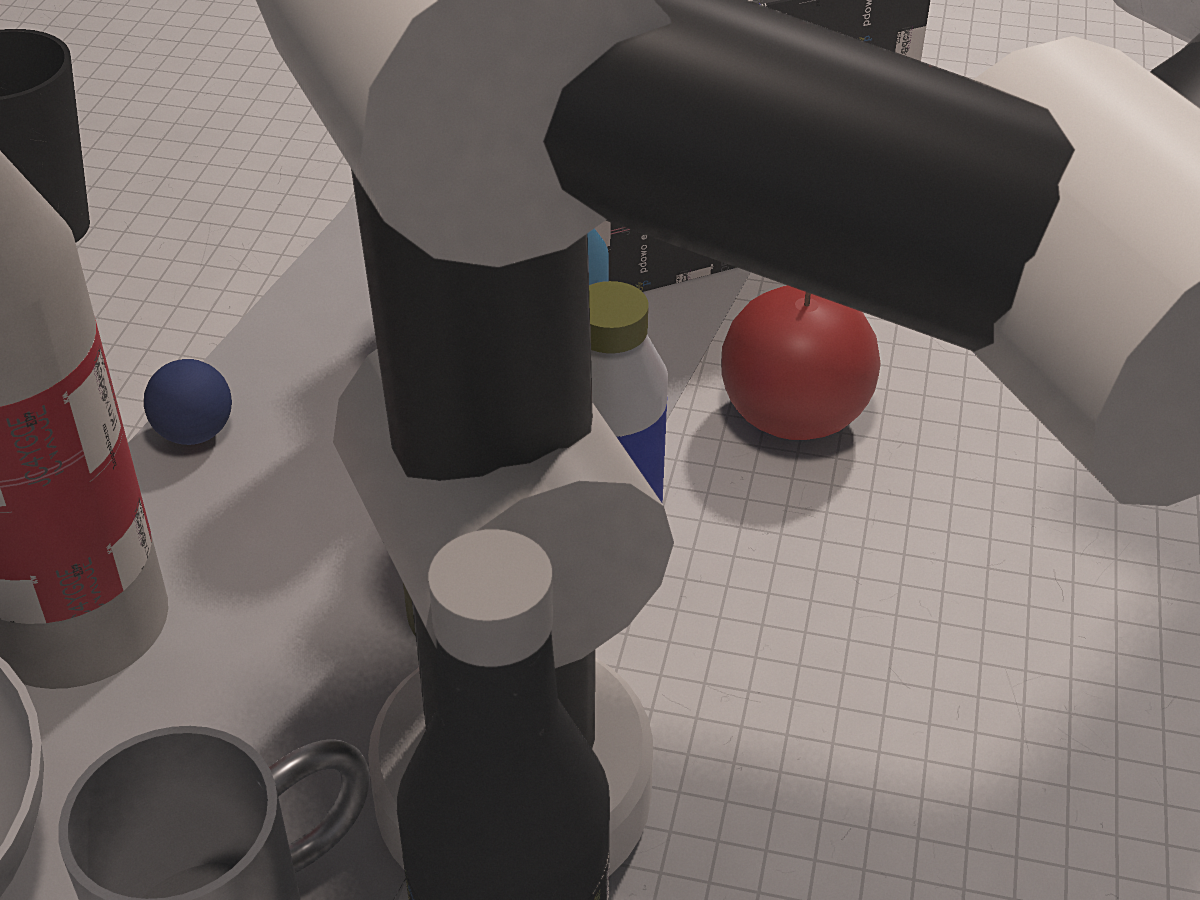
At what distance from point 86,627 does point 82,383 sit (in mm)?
113

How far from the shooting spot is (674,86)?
373mm

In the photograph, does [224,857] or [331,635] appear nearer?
[224,857]

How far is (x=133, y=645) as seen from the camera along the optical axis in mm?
667

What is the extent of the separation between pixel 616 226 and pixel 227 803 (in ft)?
1.209

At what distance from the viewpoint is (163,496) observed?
0.743m

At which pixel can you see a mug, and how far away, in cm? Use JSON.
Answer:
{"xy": [199, 818], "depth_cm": 57.9}

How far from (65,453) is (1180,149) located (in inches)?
15.64

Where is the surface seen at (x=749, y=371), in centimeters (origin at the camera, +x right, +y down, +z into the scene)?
(6.7, -3.5, 73.7)

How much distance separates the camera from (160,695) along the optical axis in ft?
2.164

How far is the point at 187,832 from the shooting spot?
0.583 meters

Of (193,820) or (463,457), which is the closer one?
(463,457)

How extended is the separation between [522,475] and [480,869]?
108 mm

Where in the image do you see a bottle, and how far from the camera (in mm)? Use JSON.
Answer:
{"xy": [500, 743], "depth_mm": 418}

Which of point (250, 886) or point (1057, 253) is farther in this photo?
point (250, 886)

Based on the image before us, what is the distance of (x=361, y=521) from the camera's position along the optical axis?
732 millimetres

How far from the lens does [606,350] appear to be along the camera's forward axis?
0.647 meters

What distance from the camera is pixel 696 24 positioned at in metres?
0.376

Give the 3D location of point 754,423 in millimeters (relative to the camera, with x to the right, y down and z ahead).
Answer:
(71, -12, 757)
